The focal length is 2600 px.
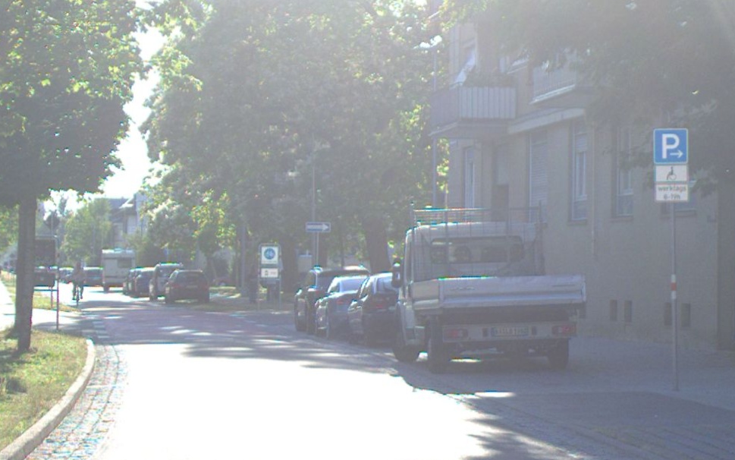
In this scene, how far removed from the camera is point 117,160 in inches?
1568

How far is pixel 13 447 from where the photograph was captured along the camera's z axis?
831 inches

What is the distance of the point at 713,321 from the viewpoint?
45111 millimetres

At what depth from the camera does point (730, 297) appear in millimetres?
43921

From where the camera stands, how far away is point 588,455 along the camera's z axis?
21206 mm

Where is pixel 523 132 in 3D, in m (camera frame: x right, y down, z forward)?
(3.76, -2.33, 62.85)

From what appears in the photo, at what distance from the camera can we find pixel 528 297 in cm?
3664

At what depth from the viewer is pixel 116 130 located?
1590 inches

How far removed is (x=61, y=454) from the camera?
21.1 m

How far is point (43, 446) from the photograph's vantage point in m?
21.1
